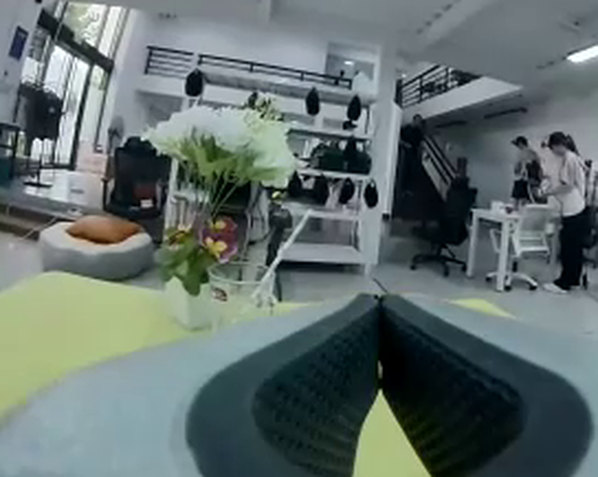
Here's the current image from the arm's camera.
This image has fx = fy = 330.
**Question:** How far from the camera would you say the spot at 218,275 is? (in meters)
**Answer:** 0.42

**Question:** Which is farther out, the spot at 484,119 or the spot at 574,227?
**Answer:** spot at 484,119

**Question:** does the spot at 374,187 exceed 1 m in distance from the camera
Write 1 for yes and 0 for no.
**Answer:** 1

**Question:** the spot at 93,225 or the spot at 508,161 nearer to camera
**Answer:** spot at 93,225

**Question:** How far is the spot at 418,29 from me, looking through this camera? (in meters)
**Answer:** 3.13

